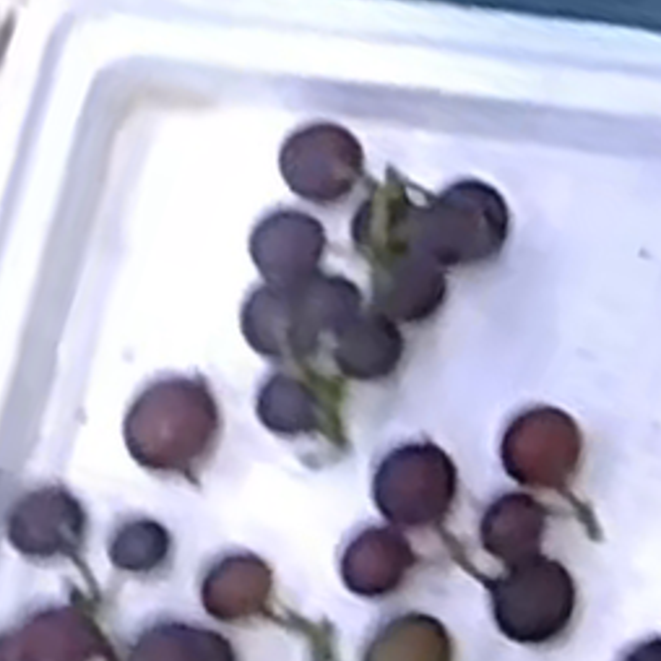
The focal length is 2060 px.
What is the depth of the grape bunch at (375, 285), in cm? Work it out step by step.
Opposite edges: (396, 169), (289, 442)
Real size: about 8.6 cm
Size in the image = sqrt((396 - 289)^2 + (442 - 169)^2) = 293 px
Distance = focal length * real size / size in the image = 2060 * 8.6 / 293 = 60.5 cm
